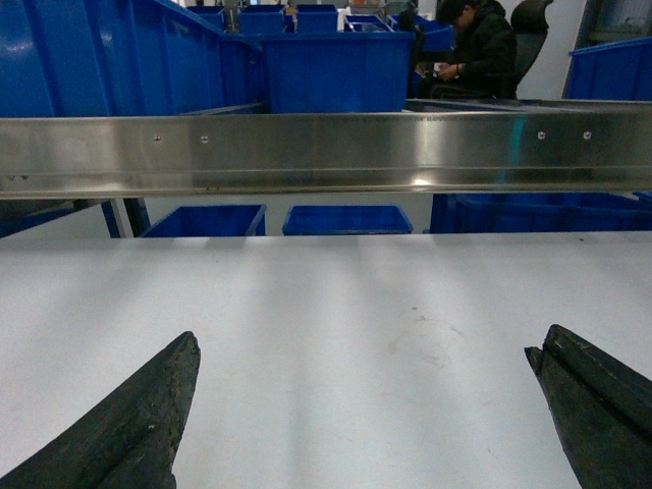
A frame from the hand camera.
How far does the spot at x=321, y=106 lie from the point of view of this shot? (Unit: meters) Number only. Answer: 0.945
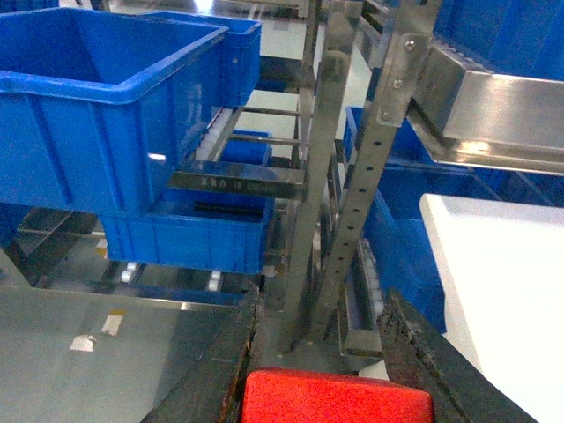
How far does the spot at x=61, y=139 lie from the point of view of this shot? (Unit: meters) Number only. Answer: 0.383
